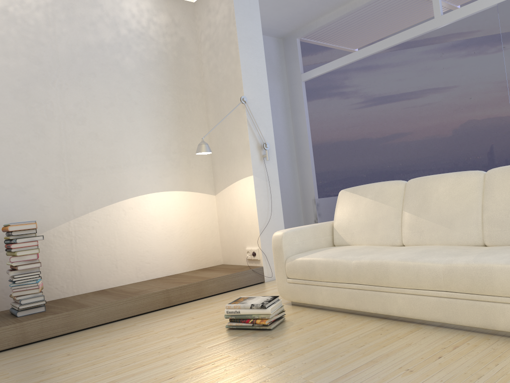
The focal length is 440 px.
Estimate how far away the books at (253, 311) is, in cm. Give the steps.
Edge pixels: (224, 313), (282, 304)
Real size ≈ 38.8 cm
Apparent size = √((282 − 224)² + (313 − 304)²) = 59 px
Depth = focal length × real size / apparent size = 440 × 38.8 / 59 = 289.4 cm
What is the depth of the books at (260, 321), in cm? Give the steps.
Edge pixels: (229, 322), (285, 314)
Real size ≈ 37.0 cm
Apparent size = √((285 − 229)² + (322 − 314)²) = 57 px
Depth = focal length × real size / apparent size = 440 × 37.0 / 57 = 285.6 cm
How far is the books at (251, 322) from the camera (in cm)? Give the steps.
Edge pixels: (228, 322), (274, 322)
Real size ≈ 30.0 cm
Apparent size = 274 − 228 = 46 px
Depth = focal length × real size / apparent size = 440 × 30.0 / 46 = 287.0 cm
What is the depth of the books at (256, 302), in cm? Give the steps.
Edge pixels: (229, 303), (277, 301)
Real size ≈ 31.9 cm
Apparent size = √((277 − 229)² + (303 − 301)²) = 48 px
Depth = focal length × real size / apparent size = 440 × 31.9 / 48 = 292.4 cm
